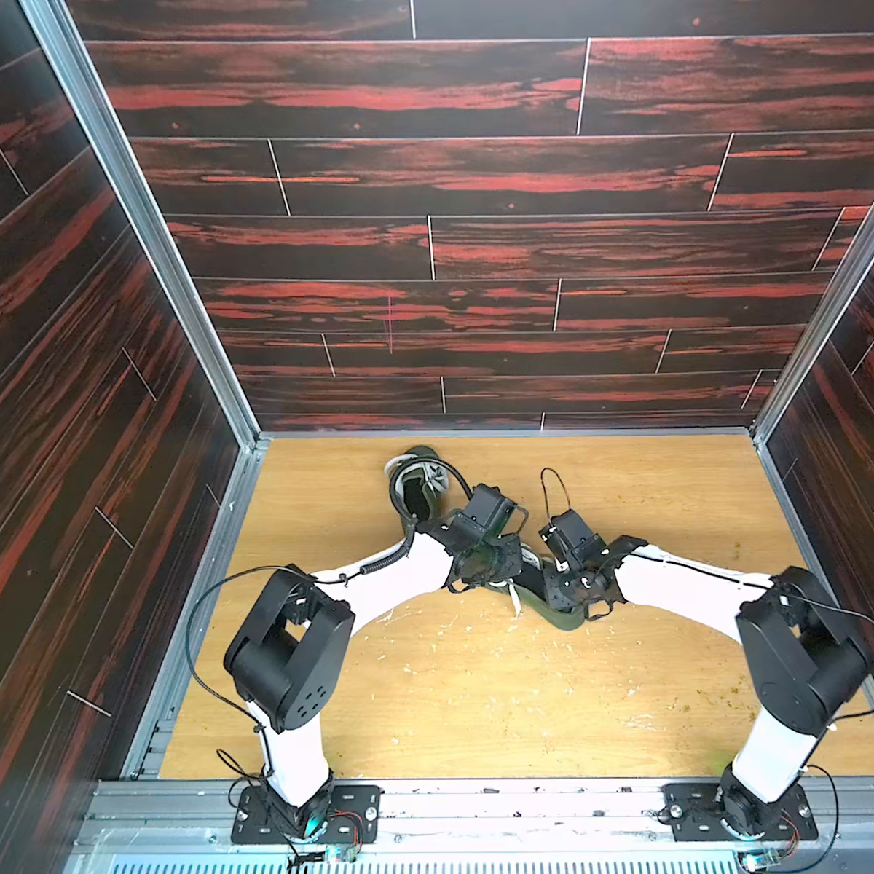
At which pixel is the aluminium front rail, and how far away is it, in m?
(622, 813), 0.765 m
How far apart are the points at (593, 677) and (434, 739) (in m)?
0.28
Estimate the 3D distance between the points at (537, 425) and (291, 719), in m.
0.89
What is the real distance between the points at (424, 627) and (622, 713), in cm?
35.2
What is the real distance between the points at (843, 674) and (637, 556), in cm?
22.5
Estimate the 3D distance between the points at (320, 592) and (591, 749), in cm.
53.4
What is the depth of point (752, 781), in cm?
62.9
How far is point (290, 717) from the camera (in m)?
0.48
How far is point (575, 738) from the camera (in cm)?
82.0
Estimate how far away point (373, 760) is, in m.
0.81
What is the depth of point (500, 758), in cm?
80.6
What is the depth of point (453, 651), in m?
0.91
